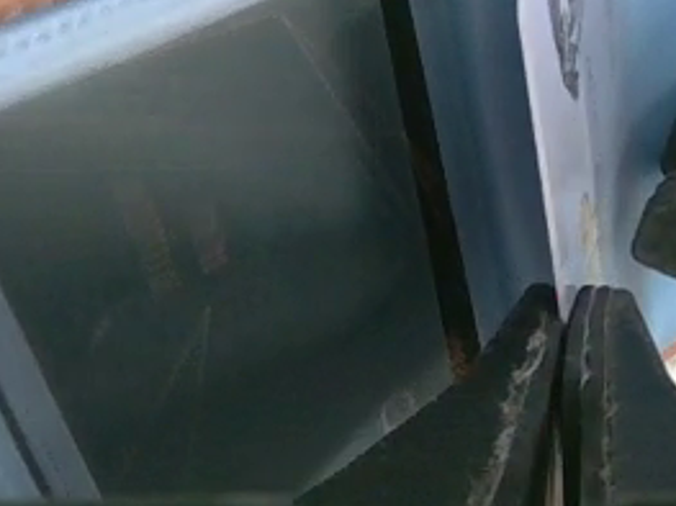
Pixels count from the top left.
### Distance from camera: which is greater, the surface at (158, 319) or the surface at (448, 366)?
Between the surface at (158, 319) and the surface at (448, 366), the greater distance from the camera belongs to the surface at (448, 366).

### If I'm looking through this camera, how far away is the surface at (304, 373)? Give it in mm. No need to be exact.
From where the picture was taken, the surface at (304, 373) is about 155mm away.

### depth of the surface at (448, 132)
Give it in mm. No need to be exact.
The photo places the surface at (448, 132) at a depth of 154mm.

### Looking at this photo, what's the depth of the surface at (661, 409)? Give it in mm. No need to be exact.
In camera coordinates, the surface at (661, 409) has a depth of 95mm.

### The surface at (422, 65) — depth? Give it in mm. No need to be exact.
From the viewpoint of this photo, the surface at (422, 65) is 149mm away.

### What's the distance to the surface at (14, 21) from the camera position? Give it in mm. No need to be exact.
In camera coordinates, the surface at (14, 21) has a depth of 125mm.

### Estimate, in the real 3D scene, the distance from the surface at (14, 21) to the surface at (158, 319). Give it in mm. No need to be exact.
The surface at (158, 319) lies at a distance from the surface at (14, 21) of about 38mm.

